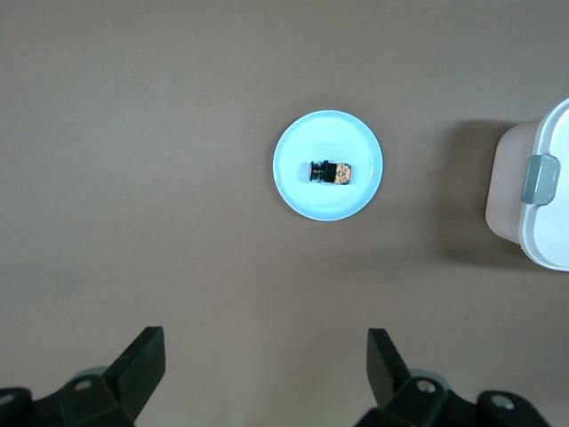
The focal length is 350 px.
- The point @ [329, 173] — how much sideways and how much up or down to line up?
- Right by 3.1 inches / up by 3.9 inches
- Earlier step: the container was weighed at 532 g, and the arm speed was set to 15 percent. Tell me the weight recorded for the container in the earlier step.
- The container was weighed at 532 g.
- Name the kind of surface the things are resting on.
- a plain, smooth greyish-beige surface
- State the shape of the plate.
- round
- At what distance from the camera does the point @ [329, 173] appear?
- 22.5 inches
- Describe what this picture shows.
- A small black and patterned item lies on a light blue plate on a plain greyish-beige surface, with a white lidded container at the right edge and two black gripper parts at the bottom.
